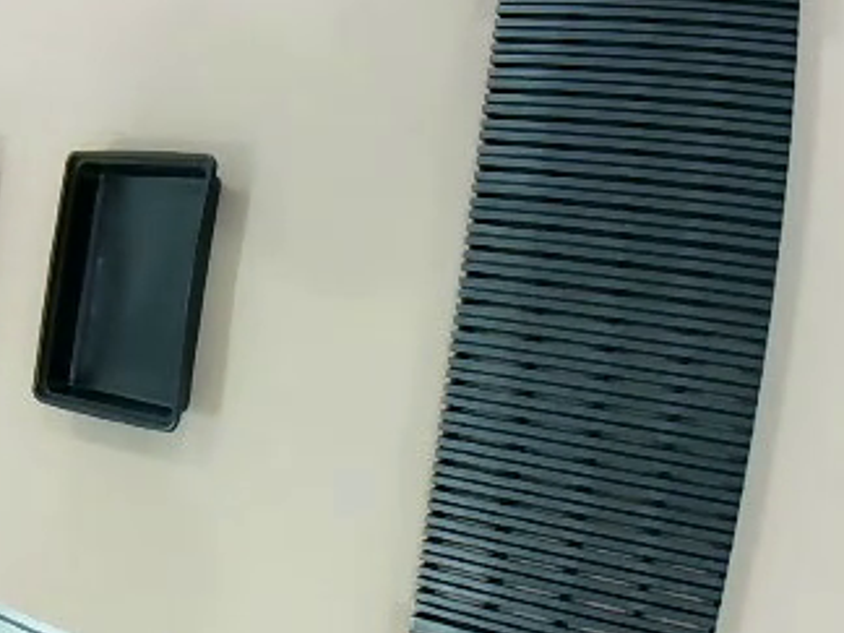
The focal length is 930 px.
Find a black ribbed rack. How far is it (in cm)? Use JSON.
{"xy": [616, 293], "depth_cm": 50.6}
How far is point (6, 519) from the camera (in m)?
0.725
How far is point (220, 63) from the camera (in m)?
0.631
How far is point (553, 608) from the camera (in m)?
0.523
